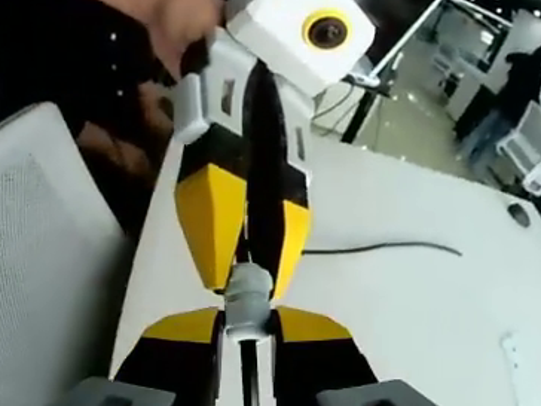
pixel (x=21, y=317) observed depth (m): 0.201
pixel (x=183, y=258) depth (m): 0.345
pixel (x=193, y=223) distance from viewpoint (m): 0.126
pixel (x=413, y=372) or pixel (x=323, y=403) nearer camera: pixel (x=323, y=403)
